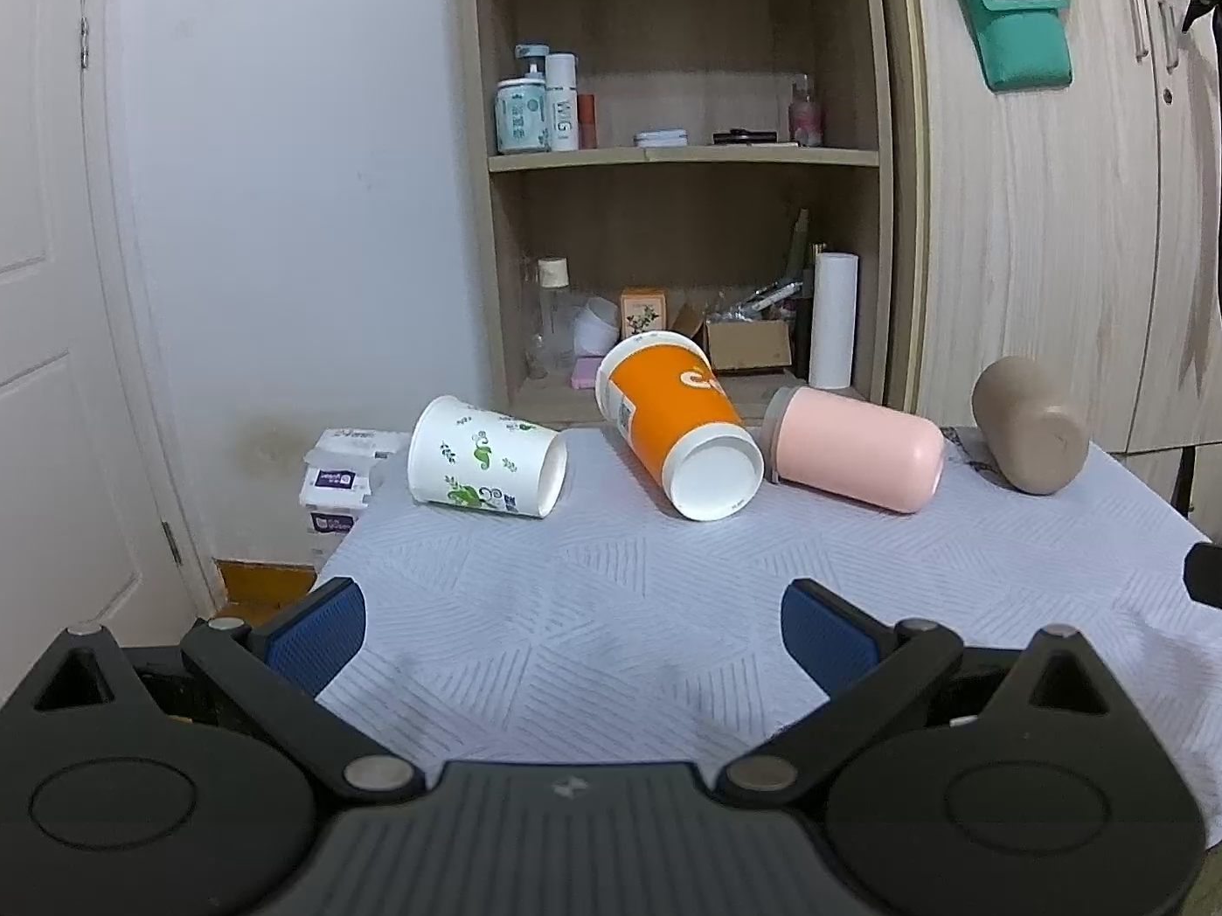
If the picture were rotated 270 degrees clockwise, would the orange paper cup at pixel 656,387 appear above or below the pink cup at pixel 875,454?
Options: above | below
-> below
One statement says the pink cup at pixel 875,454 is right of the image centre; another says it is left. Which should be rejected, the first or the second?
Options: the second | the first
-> the second
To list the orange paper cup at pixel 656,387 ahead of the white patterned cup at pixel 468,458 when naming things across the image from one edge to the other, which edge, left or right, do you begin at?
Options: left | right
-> right
